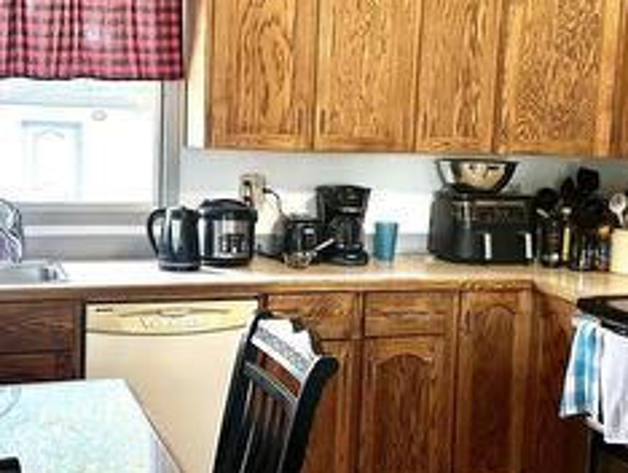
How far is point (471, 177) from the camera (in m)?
3.826
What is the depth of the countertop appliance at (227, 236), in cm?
344.1
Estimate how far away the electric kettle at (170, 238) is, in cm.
338.5
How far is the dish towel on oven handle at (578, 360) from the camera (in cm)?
297.4
